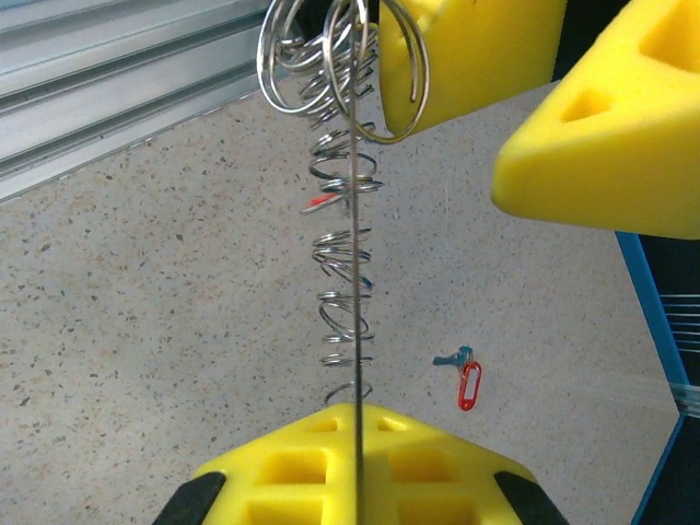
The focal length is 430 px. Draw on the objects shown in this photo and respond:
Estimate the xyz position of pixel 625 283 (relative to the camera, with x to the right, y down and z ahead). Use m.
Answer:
(0.392, 0.024, 0.608)

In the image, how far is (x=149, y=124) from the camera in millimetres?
272

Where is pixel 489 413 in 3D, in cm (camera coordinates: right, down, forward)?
(14.2, 15.2, 43.9)

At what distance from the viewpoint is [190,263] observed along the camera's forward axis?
11.17 inches

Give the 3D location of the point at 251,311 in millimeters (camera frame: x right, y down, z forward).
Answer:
(-72, 32, 305)

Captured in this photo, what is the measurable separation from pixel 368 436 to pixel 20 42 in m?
0.29

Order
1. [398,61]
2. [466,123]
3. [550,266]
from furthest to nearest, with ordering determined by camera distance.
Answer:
[550,266]
[466,123]
[398,61]

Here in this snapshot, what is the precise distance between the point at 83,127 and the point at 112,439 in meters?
0.19

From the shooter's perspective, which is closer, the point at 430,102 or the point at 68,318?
the point at 430,102

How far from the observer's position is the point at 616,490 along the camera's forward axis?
573mm

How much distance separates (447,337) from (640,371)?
15.97 inches

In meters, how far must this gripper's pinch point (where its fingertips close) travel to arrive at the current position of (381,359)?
0.28

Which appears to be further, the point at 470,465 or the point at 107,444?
the point at 107,444

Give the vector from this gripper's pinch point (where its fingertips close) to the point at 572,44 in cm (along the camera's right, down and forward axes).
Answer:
(5.6, -9.3, 1.7)

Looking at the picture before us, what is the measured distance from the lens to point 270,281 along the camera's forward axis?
314mm

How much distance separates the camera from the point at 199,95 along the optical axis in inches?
11.45

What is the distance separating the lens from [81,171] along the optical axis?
0.824 feet

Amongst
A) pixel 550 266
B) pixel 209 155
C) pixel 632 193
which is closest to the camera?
pixel 632 193

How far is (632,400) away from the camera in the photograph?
0.61m

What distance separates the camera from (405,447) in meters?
0.07

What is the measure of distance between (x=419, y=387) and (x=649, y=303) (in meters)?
0.48

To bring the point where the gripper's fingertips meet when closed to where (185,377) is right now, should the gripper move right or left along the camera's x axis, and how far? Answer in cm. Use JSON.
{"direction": "left", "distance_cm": 11.0}

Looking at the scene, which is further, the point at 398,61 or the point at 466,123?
the point at 466,123

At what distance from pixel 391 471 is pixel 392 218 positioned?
0.32 metres

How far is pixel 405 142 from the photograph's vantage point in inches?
15.40

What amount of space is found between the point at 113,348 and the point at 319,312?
0.14 metres

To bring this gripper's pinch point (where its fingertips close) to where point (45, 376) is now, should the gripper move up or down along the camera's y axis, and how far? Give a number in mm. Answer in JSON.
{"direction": "down", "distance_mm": 27}
